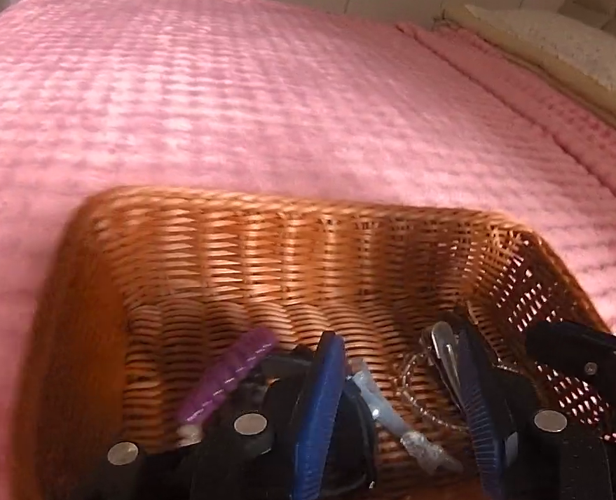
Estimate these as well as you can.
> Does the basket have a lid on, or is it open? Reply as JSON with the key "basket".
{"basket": "open"}
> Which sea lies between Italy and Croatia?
The Adriatic Sea
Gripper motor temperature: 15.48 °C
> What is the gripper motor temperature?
The gripper motor temperature is 15.48 °C.
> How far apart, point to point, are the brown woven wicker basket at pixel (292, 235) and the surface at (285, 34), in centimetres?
68 cm.
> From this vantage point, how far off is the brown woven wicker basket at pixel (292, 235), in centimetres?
25 cm.
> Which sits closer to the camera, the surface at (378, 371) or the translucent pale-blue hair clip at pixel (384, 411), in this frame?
The translucent pale-blue hair clip at pixel (384, 411).
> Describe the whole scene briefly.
A woven basket sits on a pink textured bedspread, with a few small items inside, including a purple one and a beaded loop. A gripper with blue-lined jaws reaches into it from the bottom of the view.
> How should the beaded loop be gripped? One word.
Gently
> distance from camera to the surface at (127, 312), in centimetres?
22 cm.
